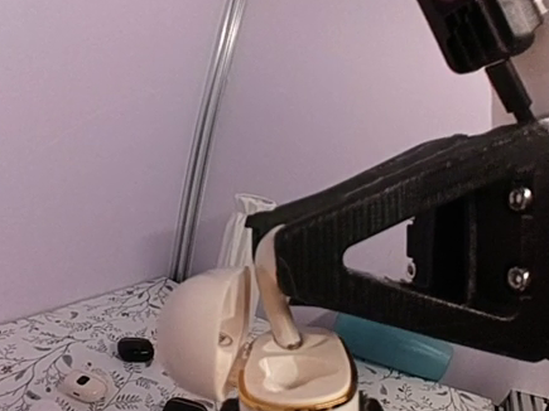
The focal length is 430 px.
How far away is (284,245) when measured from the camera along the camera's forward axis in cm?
9.5

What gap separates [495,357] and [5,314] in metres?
0.833

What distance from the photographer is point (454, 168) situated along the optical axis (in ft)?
0.322

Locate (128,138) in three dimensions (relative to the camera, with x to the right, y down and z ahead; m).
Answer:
(-0.257, -0.117, 0.719)

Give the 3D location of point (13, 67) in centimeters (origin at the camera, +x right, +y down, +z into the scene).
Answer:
(-34.7, -17.9, 47.8)

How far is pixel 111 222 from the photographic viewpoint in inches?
29.10

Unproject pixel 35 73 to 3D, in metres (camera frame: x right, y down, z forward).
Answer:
(-0.331, -0.179, 0.514)

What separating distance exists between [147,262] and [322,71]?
0.521 m

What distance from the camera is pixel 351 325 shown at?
729 millimetres

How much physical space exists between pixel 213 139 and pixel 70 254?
39.1cm

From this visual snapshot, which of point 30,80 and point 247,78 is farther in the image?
point 247,78

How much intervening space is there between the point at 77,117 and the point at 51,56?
0.360 ft

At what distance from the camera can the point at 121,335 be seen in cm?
63.1

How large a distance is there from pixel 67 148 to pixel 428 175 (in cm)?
62.2

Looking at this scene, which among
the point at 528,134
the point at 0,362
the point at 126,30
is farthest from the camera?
the point at 126,30

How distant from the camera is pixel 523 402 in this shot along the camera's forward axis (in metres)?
0.627

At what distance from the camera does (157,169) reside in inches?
31.94

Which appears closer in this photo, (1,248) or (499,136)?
(499,136)

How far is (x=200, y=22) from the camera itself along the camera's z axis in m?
0.785

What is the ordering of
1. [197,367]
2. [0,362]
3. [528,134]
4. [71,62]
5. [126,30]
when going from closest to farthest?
[197,367], [528,134], [0,362], [71,62], [126,30]

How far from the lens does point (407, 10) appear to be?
70.9 cm

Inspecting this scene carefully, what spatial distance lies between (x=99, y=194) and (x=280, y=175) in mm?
348

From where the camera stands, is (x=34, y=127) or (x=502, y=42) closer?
(x=502, y=42)
